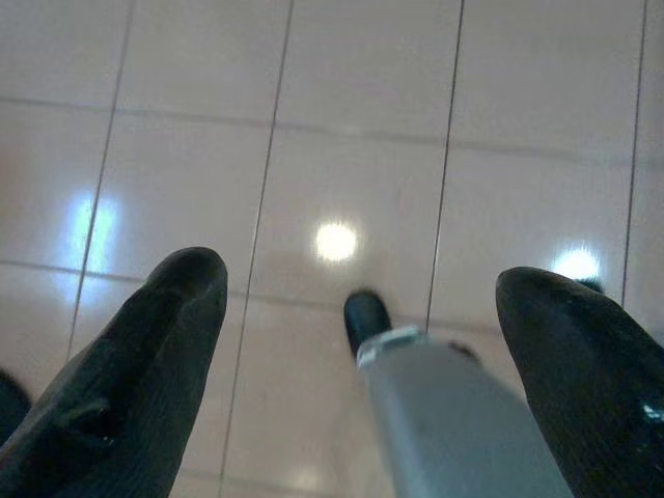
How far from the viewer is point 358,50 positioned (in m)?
0.716

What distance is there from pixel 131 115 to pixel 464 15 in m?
0.598

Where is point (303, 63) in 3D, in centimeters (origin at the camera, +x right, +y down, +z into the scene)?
(-5.9, -31.6, 72.4)

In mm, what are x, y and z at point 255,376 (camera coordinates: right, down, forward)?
(-137, 214, 708)

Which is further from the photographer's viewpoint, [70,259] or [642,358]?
[70,259]

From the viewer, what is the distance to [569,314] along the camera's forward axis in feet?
0.246

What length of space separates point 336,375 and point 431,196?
32.8 centimetres

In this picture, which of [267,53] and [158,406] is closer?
[158,406]

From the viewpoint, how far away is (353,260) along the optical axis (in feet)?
2.285

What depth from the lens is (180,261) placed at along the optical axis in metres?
0.089

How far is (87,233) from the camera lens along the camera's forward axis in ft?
2.436

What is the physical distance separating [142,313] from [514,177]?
27.53 inches

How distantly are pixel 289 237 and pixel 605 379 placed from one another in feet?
2.160

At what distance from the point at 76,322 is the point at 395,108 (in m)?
0.668

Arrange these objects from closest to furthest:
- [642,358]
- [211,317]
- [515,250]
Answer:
1. [642,358]
2. [211,317]
3. [515,250]

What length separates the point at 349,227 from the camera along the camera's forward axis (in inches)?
27.58

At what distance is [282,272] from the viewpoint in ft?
2.323

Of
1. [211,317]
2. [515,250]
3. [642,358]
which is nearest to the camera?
[642,358]

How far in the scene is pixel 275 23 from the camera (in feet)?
2.405

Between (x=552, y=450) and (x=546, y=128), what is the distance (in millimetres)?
708

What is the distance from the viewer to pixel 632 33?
0.679 metres

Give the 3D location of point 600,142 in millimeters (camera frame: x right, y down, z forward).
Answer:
(417, -168, 671)
